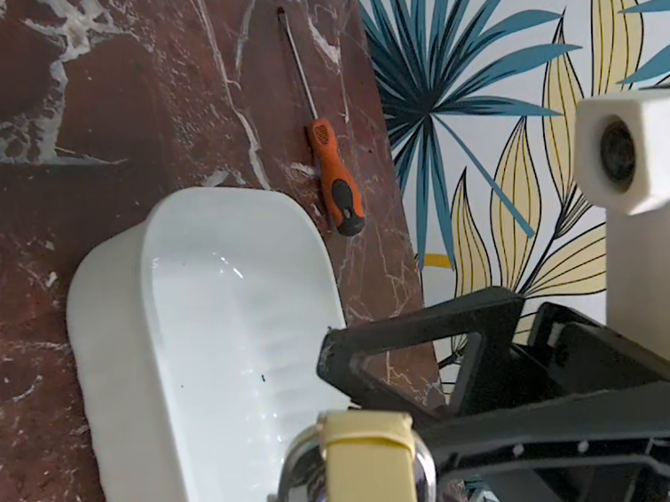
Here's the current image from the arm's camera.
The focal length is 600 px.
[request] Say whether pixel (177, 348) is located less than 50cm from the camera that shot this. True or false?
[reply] True
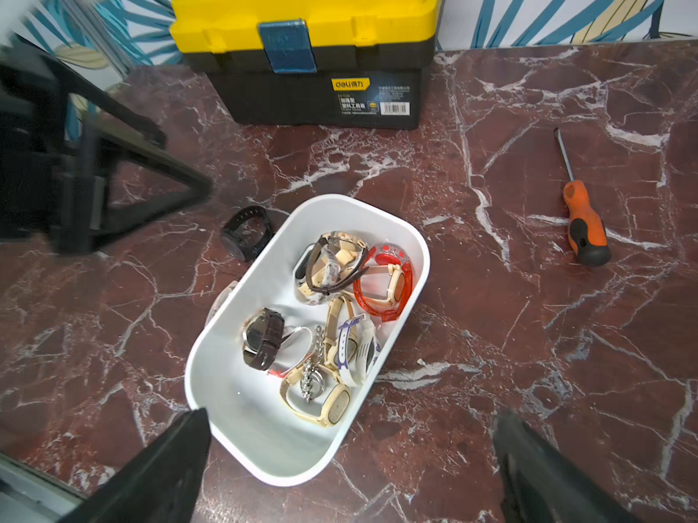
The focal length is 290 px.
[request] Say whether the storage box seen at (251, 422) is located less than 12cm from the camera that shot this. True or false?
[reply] False
